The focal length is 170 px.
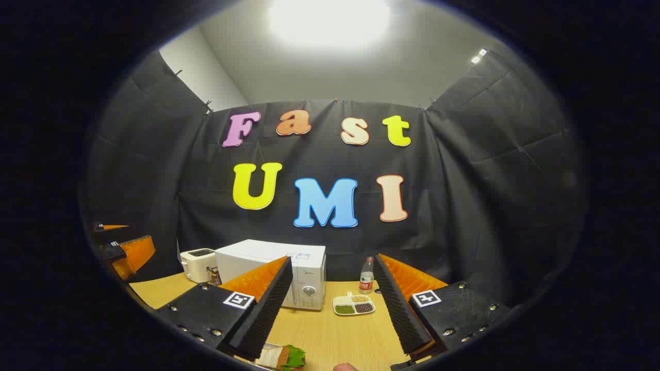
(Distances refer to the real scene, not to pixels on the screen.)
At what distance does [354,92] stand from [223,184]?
2.551m

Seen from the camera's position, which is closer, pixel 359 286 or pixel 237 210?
pixel 359 286

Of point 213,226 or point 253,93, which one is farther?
point 253,93

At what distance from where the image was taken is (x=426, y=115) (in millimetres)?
1046

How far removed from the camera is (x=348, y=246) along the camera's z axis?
0.829 metres

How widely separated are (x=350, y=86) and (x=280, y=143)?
2.077 meters

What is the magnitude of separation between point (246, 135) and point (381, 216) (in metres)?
1.062

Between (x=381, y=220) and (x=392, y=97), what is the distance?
100.69 inches

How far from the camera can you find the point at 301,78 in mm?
2016

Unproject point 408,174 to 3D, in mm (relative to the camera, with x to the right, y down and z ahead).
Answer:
(459, -99, 934)

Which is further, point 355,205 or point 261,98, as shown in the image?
point 261,98

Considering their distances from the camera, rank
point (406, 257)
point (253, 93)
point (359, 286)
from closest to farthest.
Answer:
1. point (359, 286)
2. point (406, 257)
3. point (253, 93)

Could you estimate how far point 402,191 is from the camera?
2.986 feet

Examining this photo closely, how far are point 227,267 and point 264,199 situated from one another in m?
0.497

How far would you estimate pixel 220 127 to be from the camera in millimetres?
994

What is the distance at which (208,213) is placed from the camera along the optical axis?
0.823m

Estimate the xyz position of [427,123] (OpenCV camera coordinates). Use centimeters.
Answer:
(72.0, -56.8, 101.7)

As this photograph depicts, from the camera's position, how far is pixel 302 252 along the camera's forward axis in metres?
0.634

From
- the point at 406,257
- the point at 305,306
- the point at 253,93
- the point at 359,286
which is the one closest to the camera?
the point at 305,306

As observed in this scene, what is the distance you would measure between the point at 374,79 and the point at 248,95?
215.4 cm

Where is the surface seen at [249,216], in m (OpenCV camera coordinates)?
(-0.479, 0.180, 0.851)

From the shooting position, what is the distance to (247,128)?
100.1 cm

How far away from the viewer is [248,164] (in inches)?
36.64
